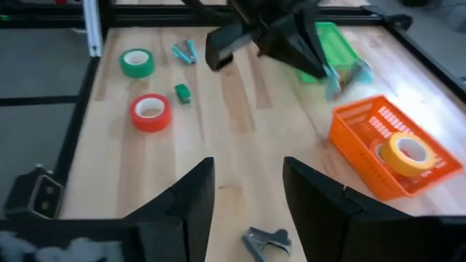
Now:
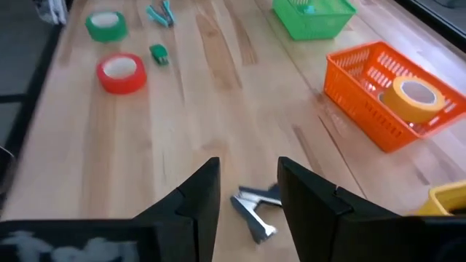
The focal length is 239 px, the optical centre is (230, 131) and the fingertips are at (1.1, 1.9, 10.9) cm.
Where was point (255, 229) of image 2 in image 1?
out of view
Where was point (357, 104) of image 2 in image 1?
[356, 154]
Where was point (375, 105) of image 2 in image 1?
[370, 157]
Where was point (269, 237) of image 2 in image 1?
out of view
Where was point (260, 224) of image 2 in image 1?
out of view
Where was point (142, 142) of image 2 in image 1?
[167, 181]
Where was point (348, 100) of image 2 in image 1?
[348, 149]
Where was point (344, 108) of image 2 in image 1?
[345, 155]
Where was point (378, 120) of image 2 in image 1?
[373, 171]
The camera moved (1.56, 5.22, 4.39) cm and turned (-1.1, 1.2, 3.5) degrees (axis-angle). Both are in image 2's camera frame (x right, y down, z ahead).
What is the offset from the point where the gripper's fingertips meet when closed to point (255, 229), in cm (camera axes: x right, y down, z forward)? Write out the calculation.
In image 1: out of view, so can't triangulate
Depth by eye ~ 21.5 cm
Right of the camera = (x - centre x) * depth / focal length = (255 - 230) * 21.5 / 239 = 2.2 cm
Down from the camera = (y - centre y) * depth / focal length = (229 - 131) * 21.5 / 239 = 8.8 cm
Offset = (right, down, depth) - fingertips = (2.2, 8.8, 21.5) - (1.1, 1.9, 10.9) = (1.1, 6.9, 10.6) cm
Would closing now pinch that exact spot? no
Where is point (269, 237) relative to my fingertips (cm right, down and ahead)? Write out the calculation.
In image 1: out of view, so can't triangulate
Depth by eye ~ 21.9 cm
Right of the camera = (x - centre x) * depth / focal length = (269 - 230) * 21.9 / 239 = 3.6 cm
Down from the camera = (y - centre y) * depth / focal length = (237 - 131) * 21.9 / 239 = 9.7 cm
Offset = (right, down, depth) - fingertips = (3.6, 9.7, 21.9) - (1.1, 1.9, 10.9) = (2.5, 7.8, 11.0) cm
Would closing now pinch that exact spot? no
